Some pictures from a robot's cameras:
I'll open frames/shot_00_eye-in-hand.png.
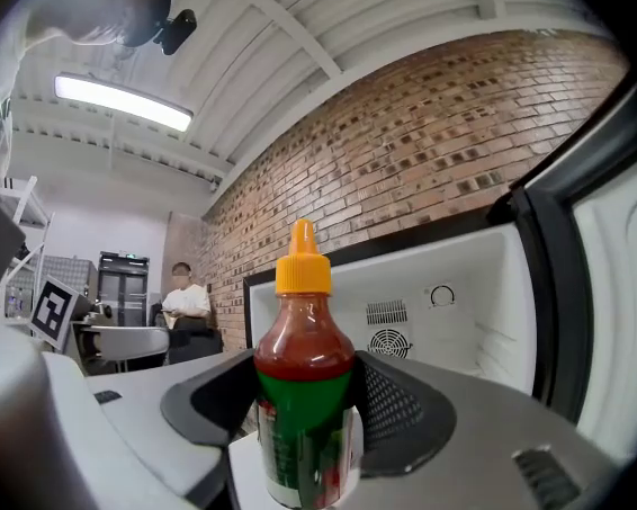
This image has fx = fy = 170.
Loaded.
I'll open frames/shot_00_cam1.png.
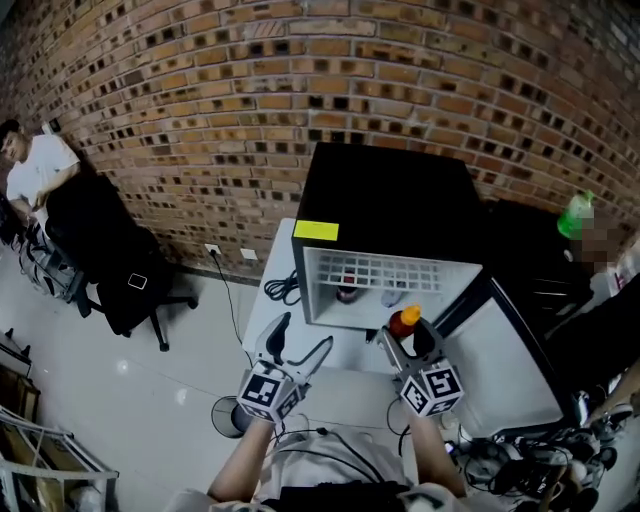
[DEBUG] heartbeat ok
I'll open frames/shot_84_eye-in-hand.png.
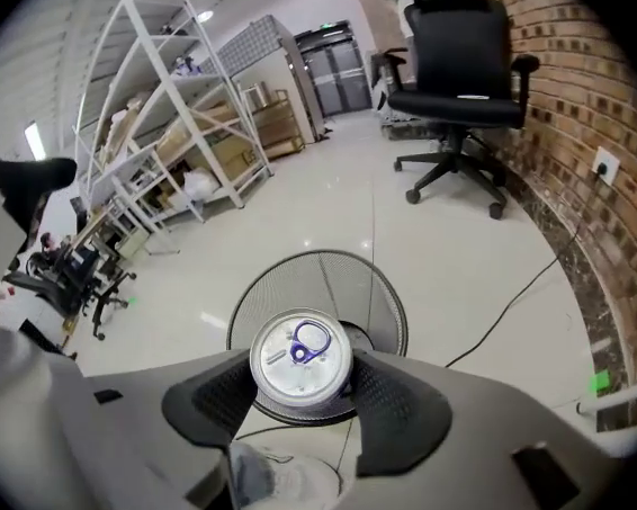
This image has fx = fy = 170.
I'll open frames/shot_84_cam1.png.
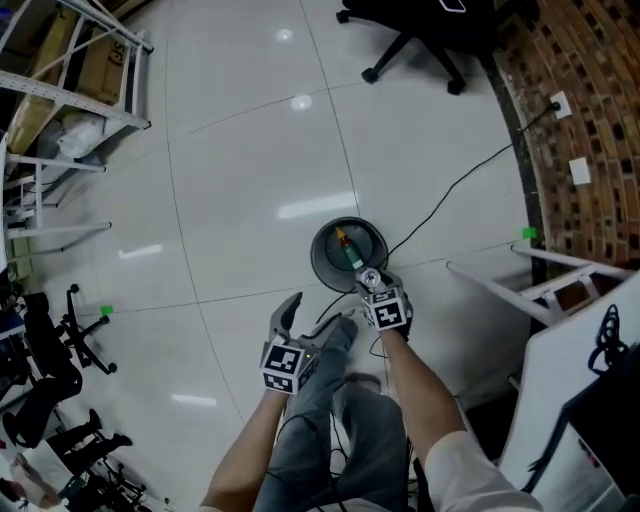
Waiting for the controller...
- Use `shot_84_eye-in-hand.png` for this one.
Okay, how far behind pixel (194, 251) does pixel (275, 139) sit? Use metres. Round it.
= 1.00
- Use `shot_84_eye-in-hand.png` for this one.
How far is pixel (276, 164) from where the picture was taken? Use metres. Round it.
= 1.79
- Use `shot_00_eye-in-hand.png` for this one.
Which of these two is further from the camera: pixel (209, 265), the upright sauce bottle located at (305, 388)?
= pixel (209, 265)
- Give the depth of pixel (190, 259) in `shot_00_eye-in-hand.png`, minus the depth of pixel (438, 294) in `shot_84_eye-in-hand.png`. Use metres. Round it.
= 1.82
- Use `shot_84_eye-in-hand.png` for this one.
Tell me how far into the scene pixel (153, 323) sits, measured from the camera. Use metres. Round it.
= 0.62
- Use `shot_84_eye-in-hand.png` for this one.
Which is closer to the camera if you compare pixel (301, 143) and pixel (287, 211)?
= pixel (287, 211)
